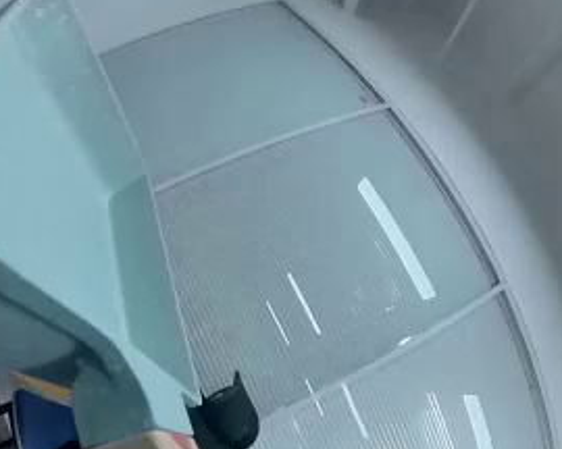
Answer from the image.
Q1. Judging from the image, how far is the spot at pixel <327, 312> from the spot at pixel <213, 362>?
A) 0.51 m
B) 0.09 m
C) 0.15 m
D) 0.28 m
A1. A) 0.51 m

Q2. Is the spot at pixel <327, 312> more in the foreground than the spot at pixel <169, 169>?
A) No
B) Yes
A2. B) Yes

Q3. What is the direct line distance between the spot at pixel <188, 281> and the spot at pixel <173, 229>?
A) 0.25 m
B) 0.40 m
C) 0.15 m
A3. A) 0.25 m

